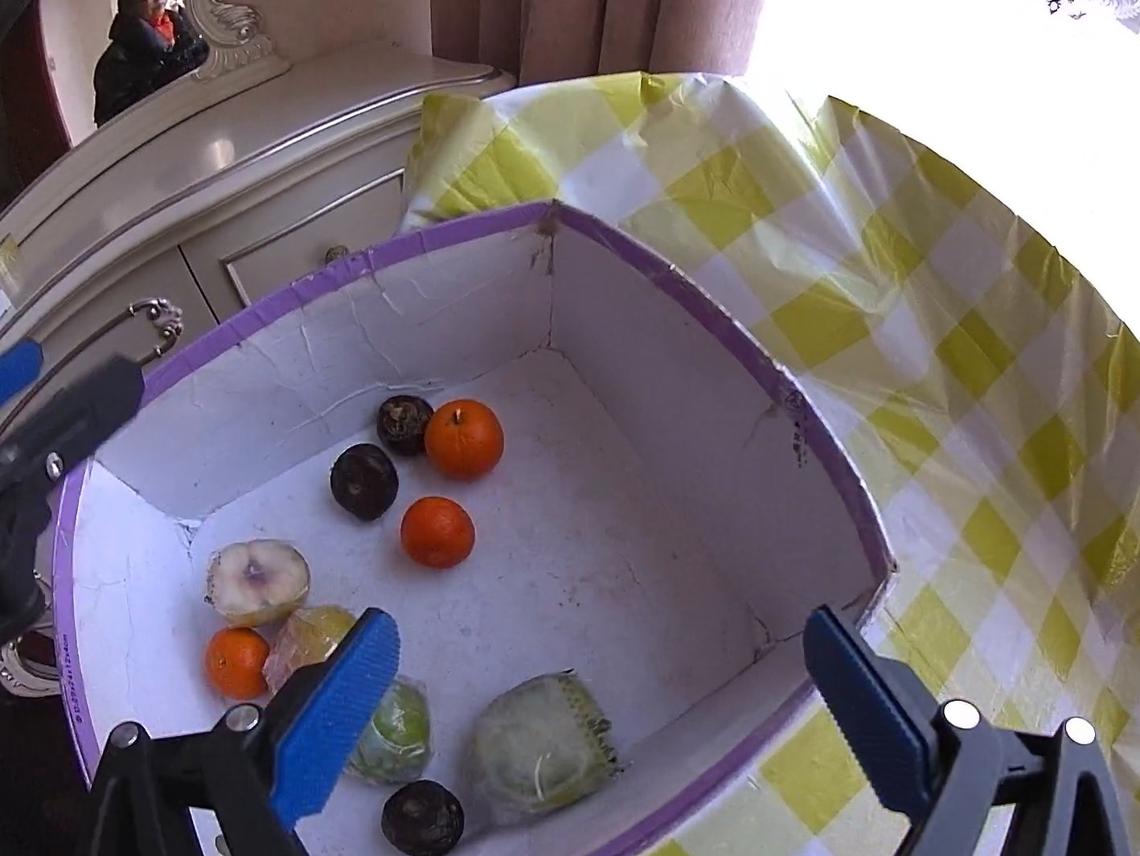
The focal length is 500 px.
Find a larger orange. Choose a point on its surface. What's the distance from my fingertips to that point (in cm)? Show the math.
Where the fingertips would meet: at (608, 611), depth: about 12.9 cm
Larger orange: at (465, 438), depth: about 25.4 cm
Forward = object depth - fingertip depth = 25.4 - 12.9 = 12.5 cm
Right of the fingertips: about -7.4 cm
Down from the fingertips: about -5.5 cm
Distance = sqrt(forward^2 + right^2 + down^2) = sqrt(12.5^2 + (-7.4)^2 + (-5.5)^2) = 15.5 cm
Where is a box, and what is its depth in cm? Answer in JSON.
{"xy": [476, 226], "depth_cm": 22.2}
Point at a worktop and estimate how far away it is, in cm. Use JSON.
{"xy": [967, 362], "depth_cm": 32.1}
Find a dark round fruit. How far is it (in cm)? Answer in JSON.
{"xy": [423, 819], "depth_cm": 16.9}
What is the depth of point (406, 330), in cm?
25.3
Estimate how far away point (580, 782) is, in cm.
16.7
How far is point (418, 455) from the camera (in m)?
0.28
